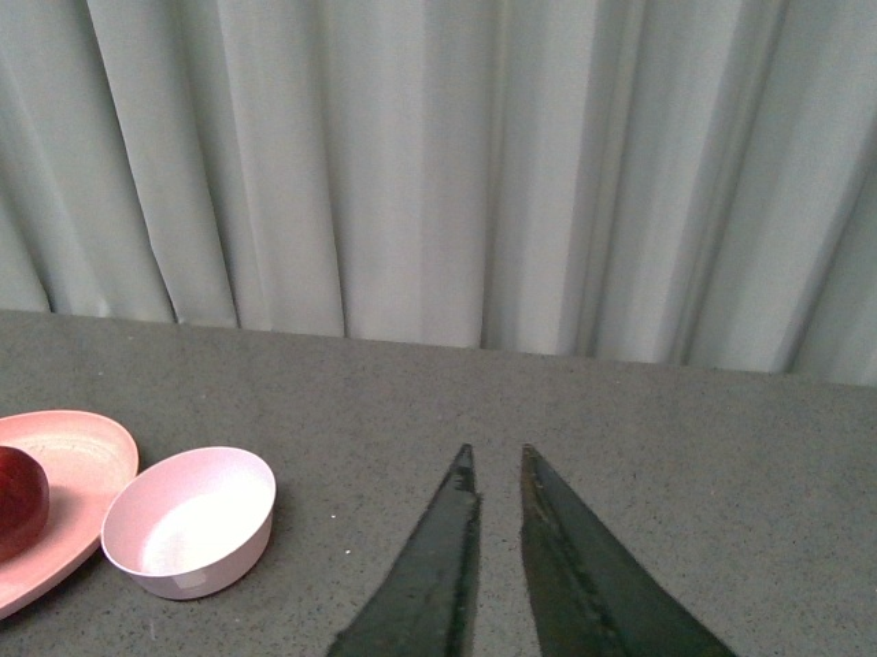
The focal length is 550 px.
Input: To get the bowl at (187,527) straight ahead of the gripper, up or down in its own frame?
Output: Down.
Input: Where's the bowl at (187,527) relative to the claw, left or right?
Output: Left.
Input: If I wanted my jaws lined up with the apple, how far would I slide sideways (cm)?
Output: 31.8 cm left.
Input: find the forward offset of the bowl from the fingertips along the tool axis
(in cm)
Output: ~22.0 cm.
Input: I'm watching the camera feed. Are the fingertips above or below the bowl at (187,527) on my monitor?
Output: Above.
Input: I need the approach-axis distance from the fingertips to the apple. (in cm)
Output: ~21.8 cm.
